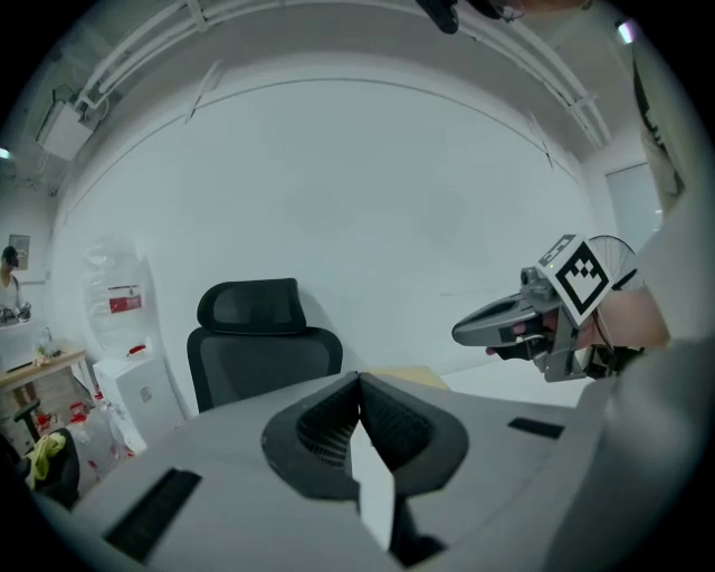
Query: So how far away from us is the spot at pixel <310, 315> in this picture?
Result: Around 58.0 cm.
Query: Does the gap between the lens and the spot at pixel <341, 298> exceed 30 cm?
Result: Yep.
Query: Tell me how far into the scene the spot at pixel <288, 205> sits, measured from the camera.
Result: Close to 54.7 cm.
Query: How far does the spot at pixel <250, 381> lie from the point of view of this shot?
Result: It's 43.5 cm away.
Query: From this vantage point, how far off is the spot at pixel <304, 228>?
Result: 55.8 cm, roughly.
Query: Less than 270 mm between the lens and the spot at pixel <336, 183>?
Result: Nope.
